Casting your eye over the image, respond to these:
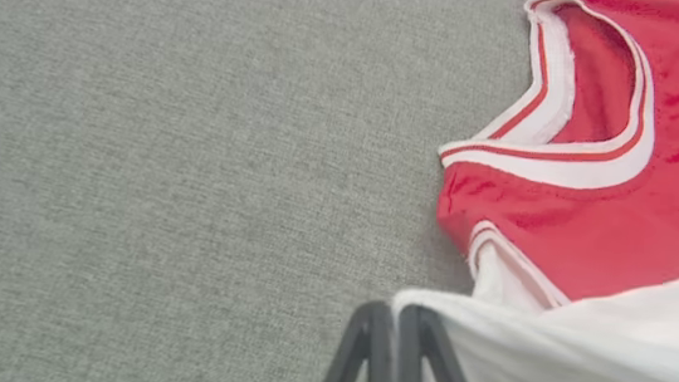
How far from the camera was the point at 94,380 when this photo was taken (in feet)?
0.592

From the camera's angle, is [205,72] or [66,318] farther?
[205,72]

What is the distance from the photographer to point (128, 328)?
0.190m

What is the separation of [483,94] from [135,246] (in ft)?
0.547

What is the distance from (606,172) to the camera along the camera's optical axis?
254 millimetres

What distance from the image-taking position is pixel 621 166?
25.9 cm

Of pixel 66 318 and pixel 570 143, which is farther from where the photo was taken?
pixel 570 143

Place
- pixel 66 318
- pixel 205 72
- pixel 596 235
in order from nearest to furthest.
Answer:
pixel 66 318 → pixel 596 235 → pixel 205 72

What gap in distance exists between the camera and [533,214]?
0.230m

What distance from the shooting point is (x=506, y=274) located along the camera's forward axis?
193mm

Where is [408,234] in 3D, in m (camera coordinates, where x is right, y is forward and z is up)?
(0.025, 0.227, -0.016)

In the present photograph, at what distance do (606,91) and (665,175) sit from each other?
5.3cm

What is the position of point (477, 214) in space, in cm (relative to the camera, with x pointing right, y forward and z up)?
(5.0, 22.1, -0.8)

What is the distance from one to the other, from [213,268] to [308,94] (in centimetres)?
9.3

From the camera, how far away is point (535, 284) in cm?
18.9

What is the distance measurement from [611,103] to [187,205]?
0.656 ft

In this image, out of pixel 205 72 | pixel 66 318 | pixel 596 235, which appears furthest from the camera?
pixel 205 72

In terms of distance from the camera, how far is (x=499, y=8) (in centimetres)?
34.5

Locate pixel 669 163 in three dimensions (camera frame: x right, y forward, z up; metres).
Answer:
(0.153, 0.274, 0.014)

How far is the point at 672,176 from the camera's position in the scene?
26.8 centimetres

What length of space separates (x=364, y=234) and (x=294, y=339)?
0.159ft

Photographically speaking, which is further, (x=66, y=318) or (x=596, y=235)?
(x=596, y=235)

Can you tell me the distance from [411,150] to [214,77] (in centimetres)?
8.5
